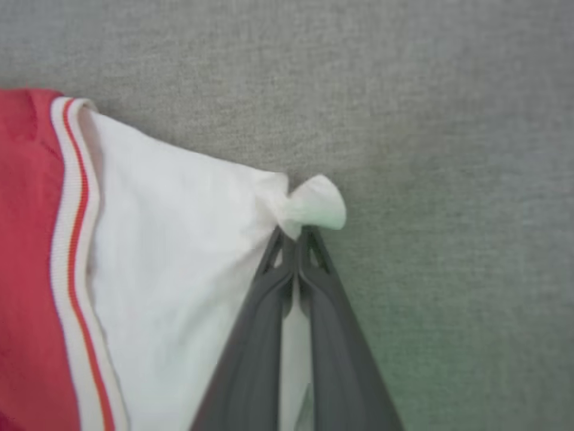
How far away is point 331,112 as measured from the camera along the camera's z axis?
0.11 meters

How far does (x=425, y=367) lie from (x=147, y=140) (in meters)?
0.13

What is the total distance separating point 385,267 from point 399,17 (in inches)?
3.62

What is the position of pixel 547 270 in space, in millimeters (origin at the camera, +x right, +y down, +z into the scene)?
(88, 19, 95)

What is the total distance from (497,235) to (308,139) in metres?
0.07

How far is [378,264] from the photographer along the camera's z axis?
0.337 ft

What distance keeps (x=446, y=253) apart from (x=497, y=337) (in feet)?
0.11

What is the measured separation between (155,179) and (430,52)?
0.366 feet

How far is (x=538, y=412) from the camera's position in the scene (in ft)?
0.31

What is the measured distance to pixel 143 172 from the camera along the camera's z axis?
11.1cm

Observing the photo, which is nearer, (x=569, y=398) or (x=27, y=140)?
(x=569, y=398)

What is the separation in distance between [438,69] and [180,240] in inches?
4.37

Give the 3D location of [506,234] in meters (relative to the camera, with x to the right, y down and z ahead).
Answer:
(0.075, 0.006, 0.097)

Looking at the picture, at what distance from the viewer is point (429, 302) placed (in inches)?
3.94

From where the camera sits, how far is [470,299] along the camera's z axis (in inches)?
3.86

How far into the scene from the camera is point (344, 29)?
10.7 cm

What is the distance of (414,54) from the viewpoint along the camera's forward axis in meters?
0.10

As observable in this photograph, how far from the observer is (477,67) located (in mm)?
100

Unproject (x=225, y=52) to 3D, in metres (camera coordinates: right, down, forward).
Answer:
(-0.024, -0.064, 0.113)
